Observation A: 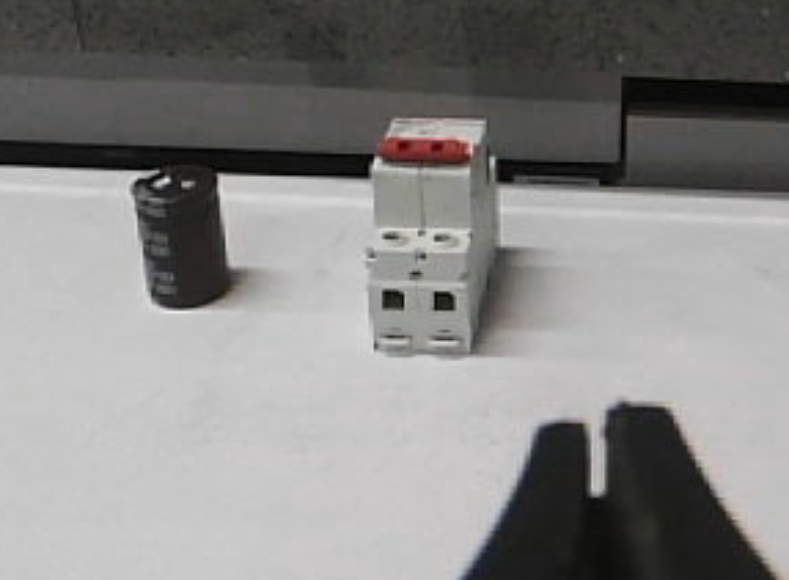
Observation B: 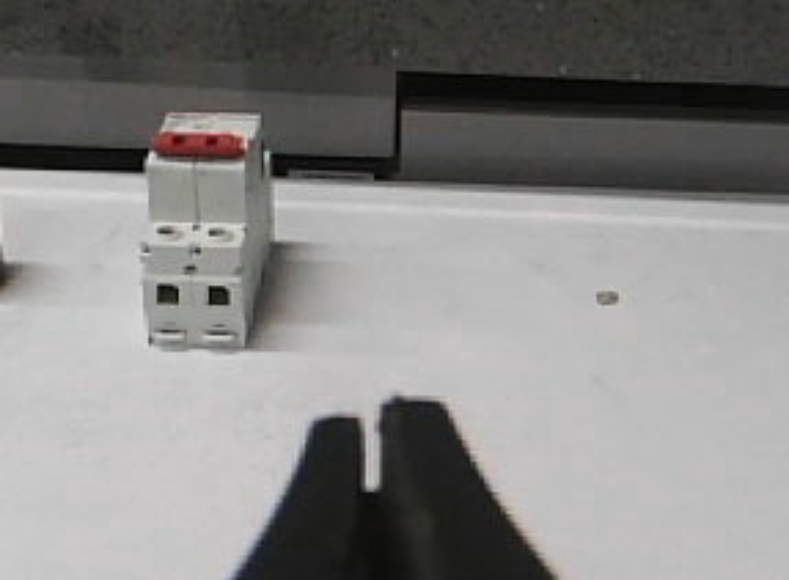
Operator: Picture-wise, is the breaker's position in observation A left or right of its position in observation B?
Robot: Right
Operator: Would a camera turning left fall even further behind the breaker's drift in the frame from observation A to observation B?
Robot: No
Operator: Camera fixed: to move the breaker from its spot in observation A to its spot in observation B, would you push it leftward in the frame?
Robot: Yes
